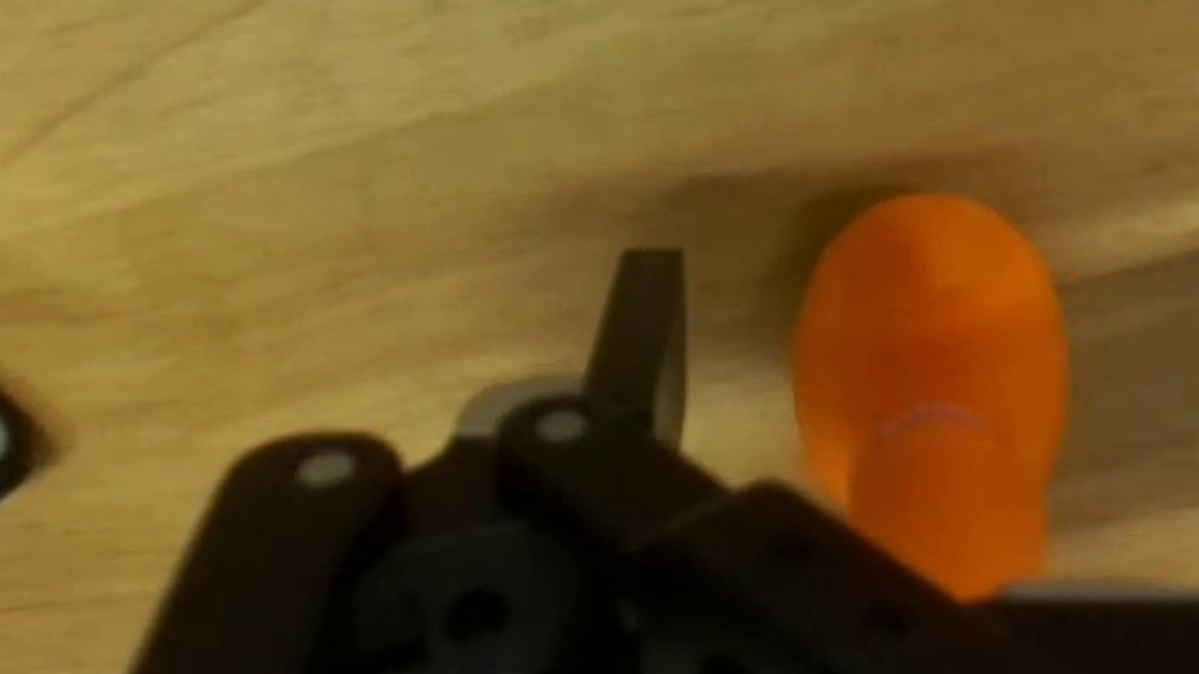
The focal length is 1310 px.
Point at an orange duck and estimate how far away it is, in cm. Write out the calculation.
Location: (932, 311)
Endpoints: (794, 397), (1067, 397)
Size in pixels = 1067 − 794 = 273 px
Real size ≈ 3.5 cm
Distance from the camera = focal length × real size ÷ size in pixels = 1310 × 3.5 ÷ 273 = 16.8 cm
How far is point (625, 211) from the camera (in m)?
0.185
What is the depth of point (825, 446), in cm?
16.8
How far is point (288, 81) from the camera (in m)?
0.180
